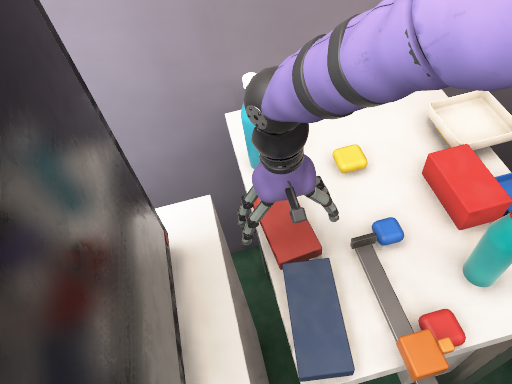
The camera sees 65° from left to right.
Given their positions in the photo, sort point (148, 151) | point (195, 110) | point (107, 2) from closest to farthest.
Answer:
point (107, 2), point (195, 110), point (148, 151)

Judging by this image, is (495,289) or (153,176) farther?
(153,176)

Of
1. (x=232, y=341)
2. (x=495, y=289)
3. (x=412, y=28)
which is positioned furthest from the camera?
(x=495, y=289)

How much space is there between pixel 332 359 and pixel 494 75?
46.5cm

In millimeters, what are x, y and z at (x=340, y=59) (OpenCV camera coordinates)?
(66, -103, 311)

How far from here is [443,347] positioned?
1.778 ft

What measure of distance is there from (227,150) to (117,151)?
0.70 meters

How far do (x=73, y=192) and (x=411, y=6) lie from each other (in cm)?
27.2

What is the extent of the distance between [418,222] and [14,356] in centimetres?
67.6

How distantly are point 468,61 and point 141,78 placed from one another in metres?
0.81

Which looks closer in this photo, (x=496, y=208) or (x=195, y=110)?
(x=496, y=208)

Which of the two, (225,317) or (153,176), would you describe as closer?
(225,317)

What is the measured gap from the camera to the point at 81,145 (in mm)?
352

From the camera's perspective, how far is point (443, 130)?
800mm

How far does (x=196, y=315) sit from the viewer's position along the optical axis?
2.055ft

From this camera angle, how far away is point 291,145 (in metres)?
0.49

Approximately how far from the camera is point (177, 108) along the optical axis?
1004 millimetres

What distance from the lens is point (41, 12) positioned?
0.35 meters

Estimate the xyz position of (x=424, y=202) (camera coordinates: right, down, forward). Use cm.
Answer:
(31.5, 2.0, 75.0)

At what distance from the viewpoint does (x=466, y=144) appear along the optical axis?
74.5cm

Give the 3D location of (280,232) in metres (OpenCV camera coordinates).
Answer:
(0.044, 0.072, 0.713)

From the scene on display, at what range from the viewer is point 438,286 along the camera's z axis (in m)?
0.65

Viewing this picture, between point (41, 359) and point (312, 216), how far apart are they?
59.3 centimetres
